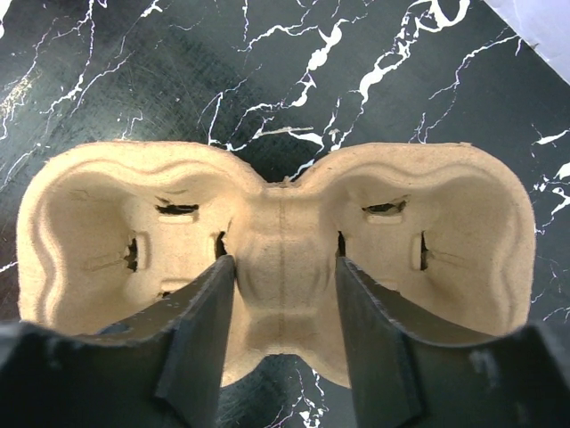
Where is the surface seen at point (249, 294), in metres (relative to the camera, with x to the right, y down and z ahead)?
(-0.016, 0.032, 0.146)

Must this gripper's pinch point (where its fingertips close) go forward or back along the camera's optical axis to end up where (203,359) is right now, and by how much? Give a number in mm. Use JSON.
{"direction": "back", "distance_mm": 55}

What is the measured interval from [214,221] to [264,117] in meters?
0.074

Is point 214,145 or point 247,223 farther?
point 214,145

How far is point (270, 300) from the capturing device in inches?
5.71

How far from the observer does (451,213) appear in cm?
16.8

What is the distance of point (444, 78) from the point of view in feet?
0.690

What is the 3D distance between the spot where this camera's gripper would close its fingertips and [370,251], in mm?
57

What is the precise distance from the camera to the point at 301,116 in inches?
8.31

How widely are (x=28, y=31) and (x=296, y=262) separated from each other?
0.686 feet

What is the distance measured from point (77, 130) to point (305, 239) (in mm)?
162

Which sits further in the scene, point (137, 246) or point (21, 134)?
point (21, 134)

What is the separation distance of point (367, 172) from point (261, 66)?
11.0 cm

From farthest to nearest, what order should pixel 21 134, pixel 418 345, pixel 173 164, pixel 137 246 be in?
pixel 21 134 > pixel 137 246 > pixel 173 164 > pixel 418 345

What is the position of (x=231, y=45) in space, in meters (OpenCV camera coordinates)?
(-0.034, -0.102, 0.205)

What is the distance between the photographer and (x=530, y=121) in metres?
0.215

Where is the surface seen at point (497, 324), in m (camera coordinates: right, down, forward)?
(0.091, 0.046, 0.151)

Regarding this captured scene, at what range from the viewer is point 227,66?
207 mm

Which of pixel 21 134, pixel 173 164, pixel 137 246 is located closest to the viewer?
pixel 173 164

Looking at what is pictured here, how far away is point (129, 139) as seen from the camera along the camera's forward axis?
21.0cm

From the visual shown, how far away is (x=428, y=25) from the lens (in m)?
0.207

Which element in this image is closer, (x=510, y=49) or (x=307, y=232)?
(x=307, y=232)

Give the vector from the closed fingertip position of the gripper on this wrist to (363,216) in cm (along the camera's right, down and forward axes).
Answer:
(4.1, -2.0, 3.1)

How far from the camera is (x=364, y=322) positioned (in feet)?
0.304

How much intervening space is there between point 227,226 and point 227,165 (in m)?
0.050

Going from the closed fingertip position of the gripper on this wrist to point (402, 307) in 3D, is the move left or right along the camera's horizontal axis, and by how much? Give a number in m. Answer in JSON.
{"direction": "right", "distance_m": 0.031}

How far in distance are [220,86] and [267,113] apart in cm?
3.2
